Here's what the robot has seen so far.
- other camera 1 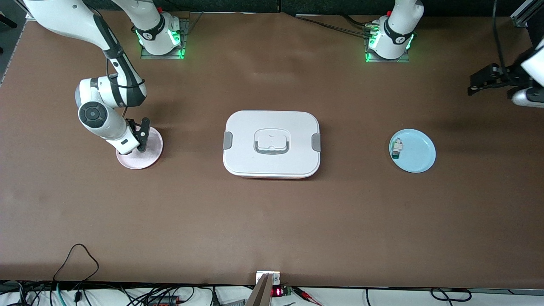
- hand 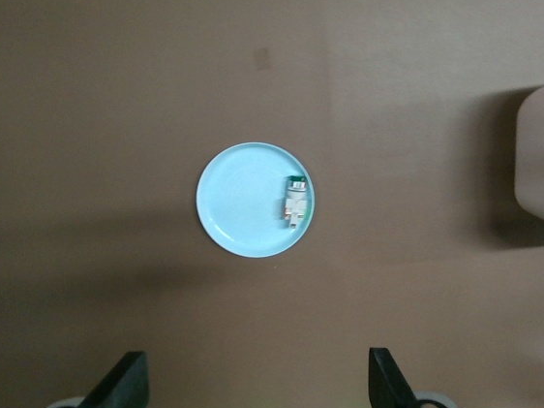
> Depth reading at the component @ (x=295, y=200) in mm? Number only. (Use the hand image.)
576
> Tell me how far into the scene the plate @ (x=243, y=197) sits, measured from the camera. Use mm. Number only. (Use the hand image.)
609
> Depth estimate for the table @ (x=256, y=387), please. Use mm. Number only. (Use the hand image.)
682
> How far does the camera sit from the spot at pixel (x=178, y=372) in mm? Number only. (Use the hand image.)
680
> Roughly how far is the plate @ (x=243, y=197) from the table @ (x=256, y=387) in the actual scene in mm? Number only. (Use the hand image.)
357
